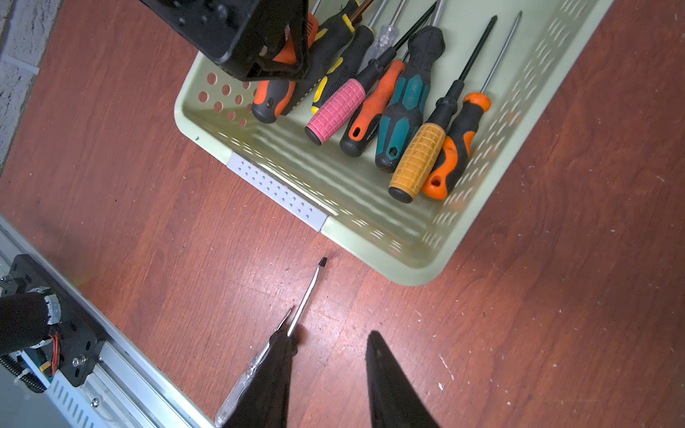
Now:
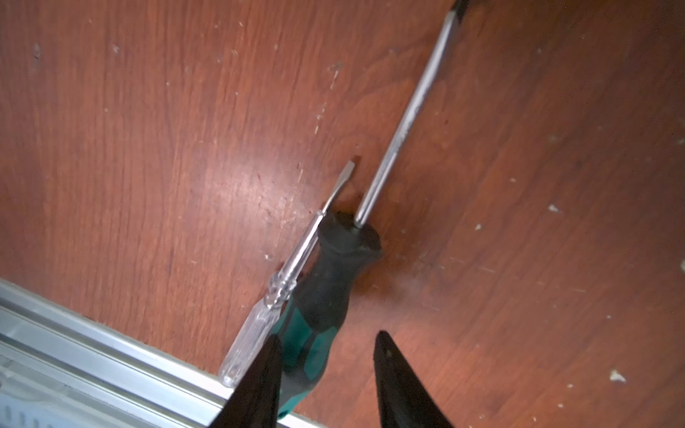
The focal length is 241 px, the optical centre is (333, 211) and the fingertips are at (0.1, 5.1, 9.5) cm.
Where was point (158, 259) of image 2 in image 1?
[202, 339]
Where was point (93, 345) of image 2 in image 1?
[155, 387]
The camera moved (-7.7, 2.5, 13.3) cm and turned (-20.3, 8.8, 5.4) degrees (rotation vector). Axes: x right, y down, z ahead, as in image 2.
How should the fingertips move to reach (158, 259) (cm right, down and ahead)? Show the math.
In image 1: (202, 339)
Lens distortion: small, but non-square pixels can throw off triangulation
Depth: about 12.2 cm
Right of the camera = (x - centre x) * depth / focal length = (158 - 333) * 12.2 / 241 = -8.9 cm
Down from the camera = (y - centre y) * depth / focal length = (259 - 211) * 12.2 / 241 = 2.4 cm
Offset = (right, down, depth) - fingertips = (-8.9, 2.4, 12.2) - (0.1, 5.1, 9.5) = (-9.0, -2.7, 2.7) cm
Between the fingers? no
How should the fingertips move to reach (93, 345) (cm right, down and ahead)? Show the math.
In image 1: (155, 387)
Lens distortion: small, but non-square pixels can throw off triangulation
Depth: about 14.8 cm
Right of the camera: about -14.8 cm
Down from the camera: about 7.7 cm
Offset = (right, down, depth) - fingertips = (-14.8, 7.7, 14.8) - (0.1, 5.1, 9.5) = (-14.9, 2.6, 5.3) cm
Between the fingers? no
